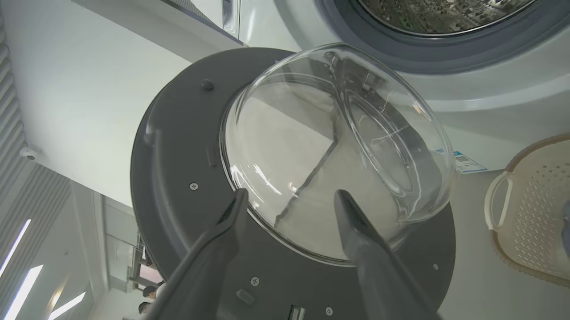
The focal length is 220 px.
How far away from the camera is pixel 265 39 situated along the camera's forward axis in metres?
0.442

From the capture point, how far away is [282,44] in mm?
435

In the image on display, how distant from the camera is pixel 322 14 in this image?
0.359 m

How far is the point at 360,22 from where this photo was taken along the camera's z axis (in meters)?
0.365

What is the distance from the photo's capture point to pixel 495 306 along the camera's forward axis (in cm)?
39.7

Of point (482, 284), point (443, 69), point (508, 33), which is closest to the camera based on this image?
point (508, 33)

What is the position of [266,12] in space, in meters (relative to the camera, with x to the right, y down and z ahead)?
(-0.030, -0.262, 0.392)

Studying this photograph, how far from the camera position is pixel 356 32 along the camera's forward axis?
369mm

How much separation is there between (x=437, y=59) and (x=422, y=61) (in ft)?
0.071

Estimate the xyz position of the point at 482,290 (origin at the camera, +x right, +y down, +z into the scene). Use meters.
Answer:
(0.404, 0.268, 0.430)

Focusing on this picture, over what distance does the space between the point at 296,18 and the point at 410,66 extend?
20.8 centimetres

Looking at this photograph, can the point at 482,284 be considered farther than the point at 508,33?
Yes

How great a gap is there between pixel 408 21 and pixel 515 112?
24.0 centimetres

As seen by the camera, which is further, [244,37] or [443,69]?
[244,37]

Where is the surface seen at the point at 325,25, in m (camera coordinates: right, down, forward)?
(0.072, -0.228, 0.374)

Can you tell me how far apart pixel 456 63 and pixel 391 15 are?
0.429 ft

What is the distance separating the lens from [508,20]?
27.5 centimetres

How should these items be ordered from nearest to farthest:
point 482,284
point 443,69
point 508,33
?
point 508,33 → point 443,69 → point 482,284

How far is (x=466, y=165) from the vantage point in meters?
0.571

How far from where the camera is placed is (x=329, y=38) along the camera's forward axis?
0.393 meters

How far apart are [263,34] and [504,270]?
66.0cm

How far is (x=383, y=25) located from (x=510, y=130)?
317 mm
